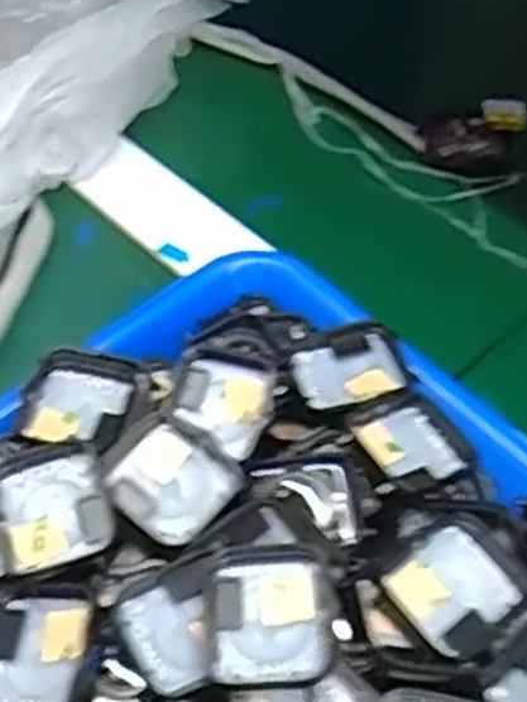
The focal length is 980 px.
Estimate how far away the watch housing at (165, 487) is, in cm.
33.2
